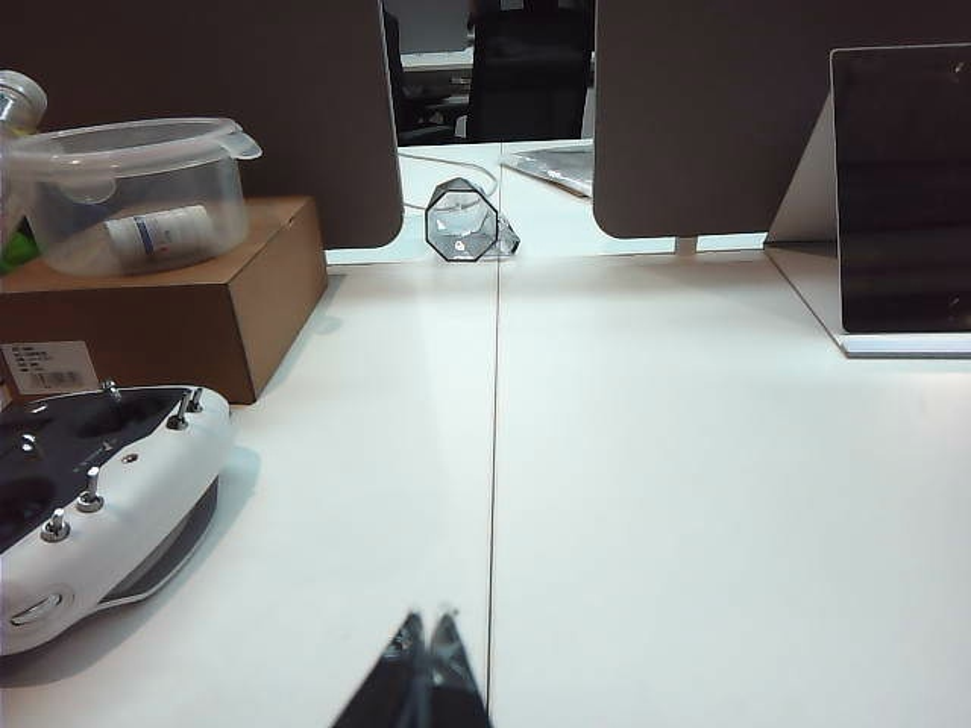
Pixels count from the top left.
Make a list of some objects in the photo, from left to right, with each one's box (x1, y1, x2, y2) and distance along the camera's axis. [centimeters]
1. brown cardboard box: [0, 197, 326, 403]; 46.0 cm
2. clear plastic bottle: [0, 70, 47, 252]; 50.9 cm
3. white remote controller: [0, 382, 232, 655]; 30.1 cm
4. clear plastic container: [8, 118, 261, 276]; 45.1 cm
5. black office chair: [384, 11, 457, 146]; 285.4 cm
6. glass geometric terrarium: [425, 177, 519, 262]; 72.6 cm
7. black office chair: [467, 3, 593, 143]; 230.5 cm
8. silver plastic bag: [501, 141, 593, 197]; 107.1 cm

